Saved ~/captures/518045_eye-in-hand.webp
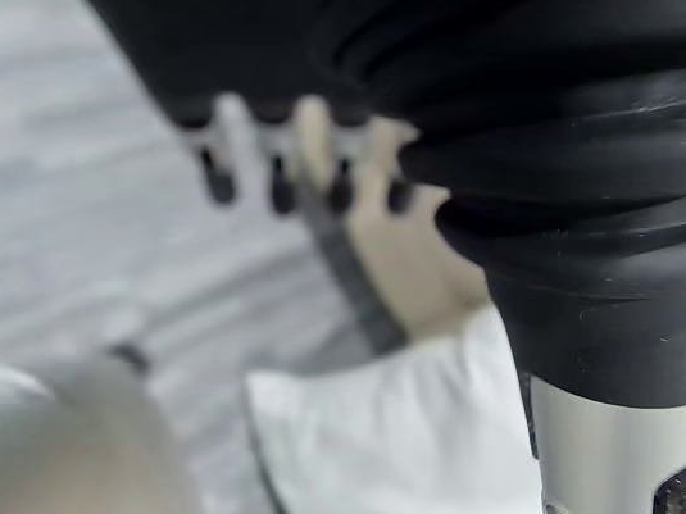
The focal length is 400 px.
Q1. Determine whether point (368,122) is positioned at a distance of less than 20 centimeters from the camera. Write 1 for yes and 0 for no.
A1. 1

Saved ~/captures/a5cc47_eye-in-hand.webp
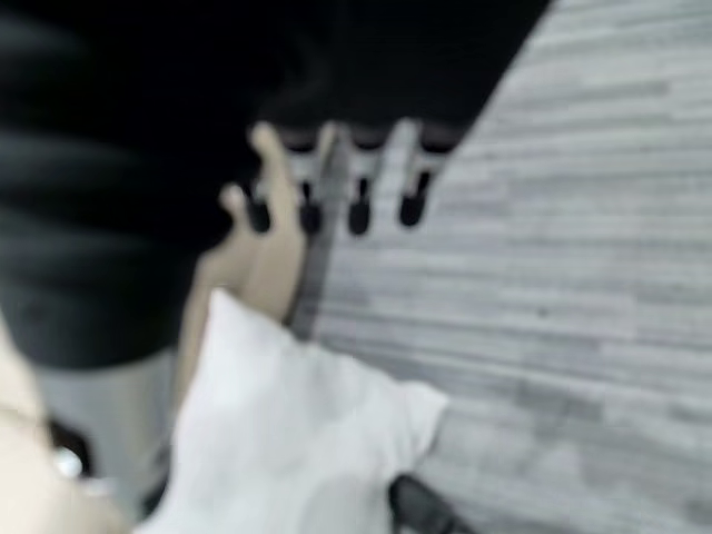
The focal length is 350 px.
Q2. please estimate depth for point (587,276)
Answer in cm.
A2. 52.1

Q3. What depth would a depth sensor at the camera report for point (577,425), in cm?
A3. 46.6

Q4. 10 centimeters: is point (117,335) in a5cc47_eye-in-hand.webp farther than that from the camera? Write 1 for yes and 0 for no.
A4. 0

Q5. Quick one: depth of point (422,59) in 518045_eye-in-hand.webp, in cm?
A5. 6.5

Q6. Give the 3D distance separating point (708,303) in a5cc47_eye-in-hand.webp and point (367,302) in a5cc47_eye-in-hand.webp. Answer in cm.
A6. 46.9

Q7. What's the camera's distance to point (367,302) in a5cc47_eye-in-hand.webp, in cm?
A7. 62.7

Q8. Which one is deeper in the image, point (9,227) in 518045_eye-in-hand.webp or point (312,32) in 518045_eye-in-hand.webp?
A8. point (9,227) in 518045_eye-in-hand.webp

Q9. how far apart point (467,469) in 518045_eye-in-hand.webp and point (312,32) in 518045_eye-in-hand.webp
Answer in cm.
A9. 34.9

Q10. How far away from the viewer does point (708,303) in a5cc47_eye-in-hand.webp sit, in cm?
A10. 46.2

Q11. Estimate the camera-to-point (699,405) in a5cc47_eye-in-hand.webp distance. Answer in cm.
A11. 43.0

